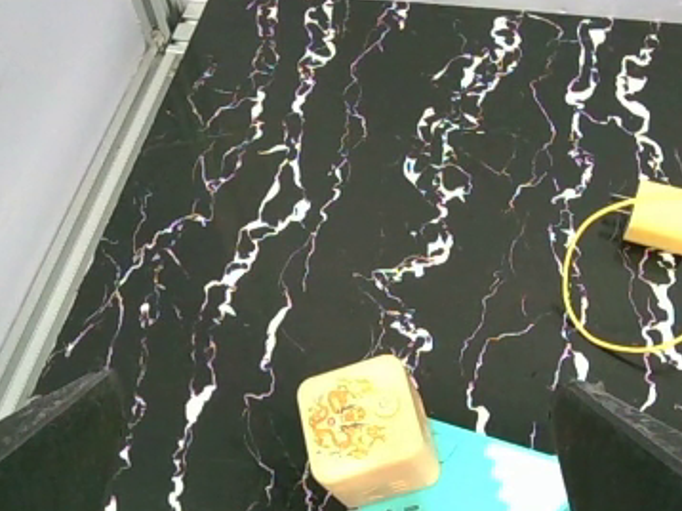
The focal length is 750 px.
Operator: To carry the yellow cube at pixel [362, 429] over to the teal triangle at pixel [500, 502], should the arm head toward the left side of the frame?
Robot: No.
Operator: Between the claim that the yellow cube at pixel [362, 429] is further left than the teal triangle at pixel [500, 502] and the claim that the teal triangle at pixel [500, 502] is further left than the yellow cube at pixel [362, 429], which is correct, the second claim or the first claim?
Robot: The first claim.
